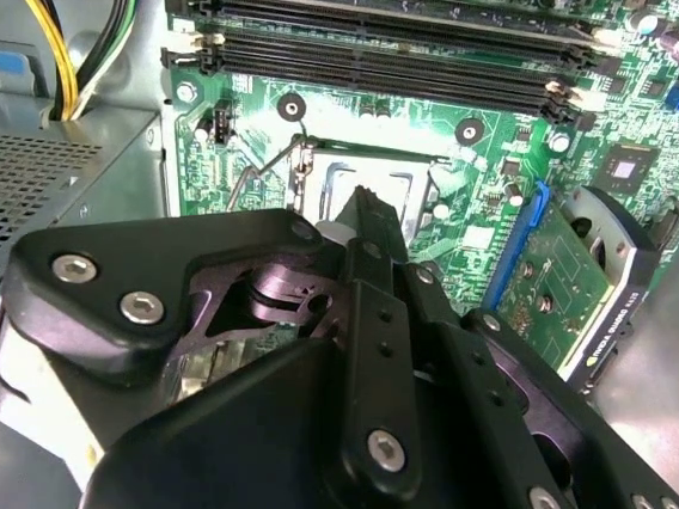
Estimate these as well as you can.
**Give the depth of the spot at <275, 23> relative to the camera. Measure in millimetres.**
~172 mm

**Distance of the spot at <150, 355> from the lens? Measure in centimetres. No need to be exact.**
~7 cm

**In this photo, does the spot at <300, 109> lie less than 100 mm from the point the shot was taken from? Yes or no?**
no

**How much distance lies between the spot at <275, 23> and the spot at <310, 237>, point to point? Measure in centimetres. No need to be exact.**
~10 cm

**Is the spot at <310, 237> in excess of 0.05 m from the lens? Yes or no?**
yes

